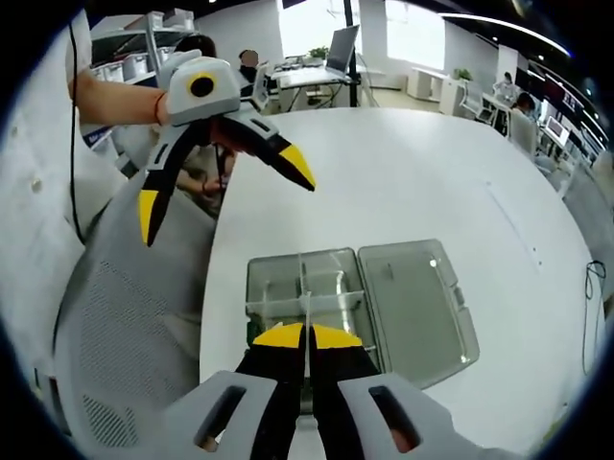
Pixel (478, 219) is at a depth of twenty-seven centimetres.
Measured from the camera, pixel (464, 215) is twenty-eight centimetres away.
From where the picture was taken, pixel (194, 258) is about twenty-seven centimetres away.
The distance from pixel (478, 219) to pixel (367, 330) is thirty centimetres.
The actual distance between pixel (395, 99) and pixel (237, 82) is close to four hundred thirty-one centimetres.
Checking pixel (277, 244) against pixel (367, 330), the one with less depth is pixel (367, 330).
